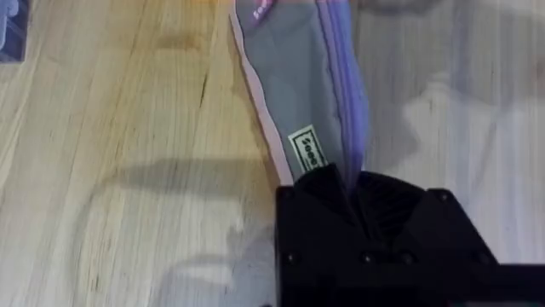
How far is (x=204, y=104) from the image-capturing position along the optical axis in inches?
10.62

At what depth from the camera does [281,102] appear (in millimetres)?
207

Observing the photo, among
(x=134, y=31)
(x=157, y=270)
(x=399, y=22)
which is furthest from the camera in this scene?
(x=399, y=22)

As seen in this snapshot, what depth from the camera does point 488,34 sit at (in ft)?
1.03

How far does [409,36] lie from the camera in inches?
11.95

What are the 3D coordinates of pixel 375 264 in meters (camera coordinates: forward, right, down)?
(0.117, 0.040, 0.041)

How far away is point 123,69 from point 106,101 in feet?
0.10

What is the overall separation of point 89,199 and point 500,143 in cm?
37.1

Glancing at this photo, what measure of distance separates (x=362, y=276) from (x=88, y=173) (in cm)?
23.0

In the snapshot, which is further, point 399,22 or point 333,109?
point 399,22

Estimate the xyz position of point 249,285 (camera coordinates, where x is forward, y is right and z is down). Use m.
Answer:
(0.251, -0.017, 0.104)

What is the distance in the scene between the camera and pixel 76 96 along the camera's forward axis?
10.18 inches

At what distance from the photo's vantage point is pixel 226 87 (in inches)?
10.80

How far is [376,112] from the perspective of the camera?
28.7 cm

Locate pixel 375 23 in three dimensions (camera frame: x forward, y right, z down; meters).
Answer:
(0.302, 0.103, -0.130)

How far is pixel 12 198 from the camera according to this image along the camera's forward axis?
0.24m

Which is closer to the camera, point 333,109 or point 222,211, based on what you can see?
point 333,109

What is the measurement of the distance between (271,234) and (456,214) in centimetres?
14.7

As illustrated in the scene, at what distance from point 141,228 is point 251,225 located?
0.09 metres

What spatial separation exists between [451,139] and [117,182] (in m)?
0.30

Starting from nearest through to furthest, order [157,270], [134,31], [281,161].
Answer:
[281,161] → [157,270] → [134,31]

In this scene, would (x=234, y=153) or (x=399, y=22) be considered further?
(x=399, y=22)

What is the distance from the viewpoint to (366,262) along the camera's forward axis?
12.4cm
